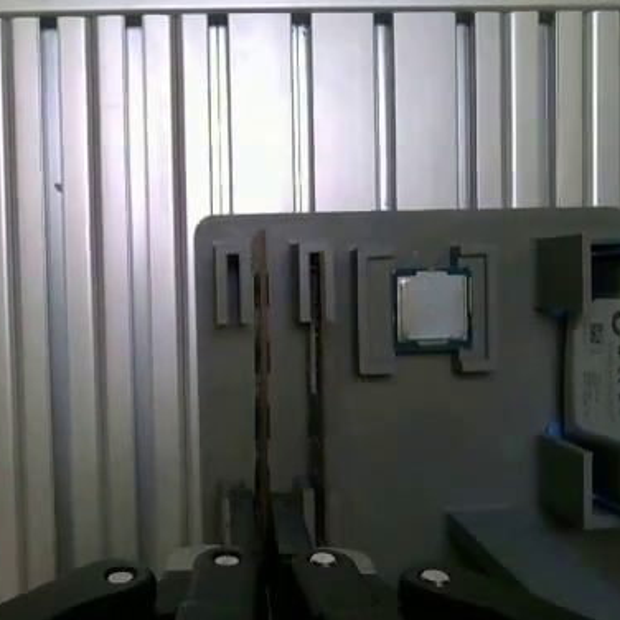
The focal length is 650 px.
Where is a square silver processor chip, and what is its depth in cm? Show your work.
Position in the image: (431, 295)
Edge pixels: (432, 269), (432, 347)
Size in the image = 347 − 269 = 78 px
Real size ≈ 3.5 cm
Distance from the camera = focal length × real size ÷ size in the image = 650 × 3.5 ÷ 78 = 29.2 cm
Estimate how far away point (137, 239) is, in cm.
30.6
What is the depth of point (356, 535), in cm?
30.7
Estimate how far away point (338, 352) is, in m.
0.303
